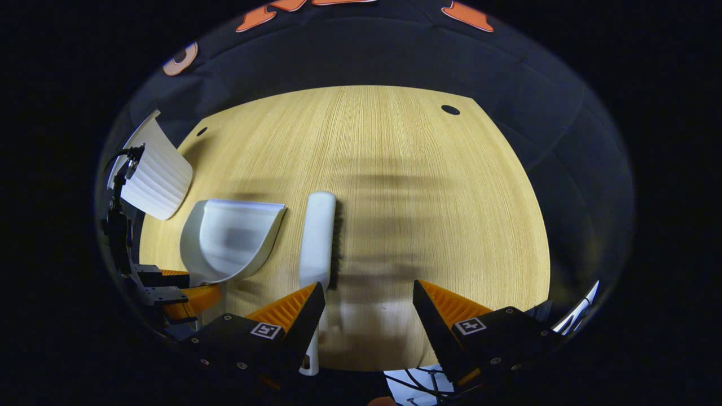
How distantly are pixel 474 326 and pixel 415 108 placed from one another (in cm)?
43.5

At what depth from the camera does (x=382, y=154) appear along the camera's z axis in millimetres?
276

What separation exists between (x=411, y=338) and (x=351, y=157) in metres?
0.30

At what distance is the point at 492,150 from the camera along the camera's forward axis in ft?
0.92

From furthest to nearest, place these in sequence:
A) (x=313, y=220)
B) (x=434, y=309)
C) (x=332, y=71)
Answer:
(x=332, y=71), (x=313, y=220), (x=434, y=309)

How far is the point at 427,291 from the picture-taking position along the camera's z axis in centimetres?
12.0

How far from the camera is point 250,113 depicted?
372mm

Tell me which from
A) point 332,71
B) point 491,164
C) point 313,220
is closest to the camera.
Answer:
point 313,220

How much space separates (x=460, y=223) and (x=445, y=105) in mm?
356

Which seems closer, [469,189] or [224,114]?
[469,189]

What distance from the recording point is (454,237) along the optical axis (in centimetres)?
21.1

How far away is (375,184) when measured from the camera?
251 millimetres

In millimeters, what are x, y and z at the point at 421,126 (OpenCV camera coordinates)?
(116, -181, 310)

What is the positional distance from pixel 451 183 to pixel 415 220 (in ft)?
0.30

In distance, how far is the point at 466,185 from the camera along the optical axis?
0.807 ft

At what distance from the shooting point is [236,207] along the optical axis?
0.24 metres

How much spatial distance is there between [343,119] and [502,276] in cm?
41.5

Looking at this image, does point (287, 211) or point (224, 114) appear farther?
point (224, 114)

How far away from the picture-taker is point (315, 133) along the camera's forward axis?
1.004 feet

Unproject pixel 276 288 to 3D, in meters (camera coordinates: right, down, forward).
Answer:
(-0.108, 0.115, 0.188)

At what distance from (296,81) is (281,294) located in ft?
1.86

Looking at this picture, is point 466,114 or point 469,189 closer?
point 469,189

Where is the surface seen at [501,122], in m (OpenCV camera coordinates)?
(0.456, -0.318, 0.394)
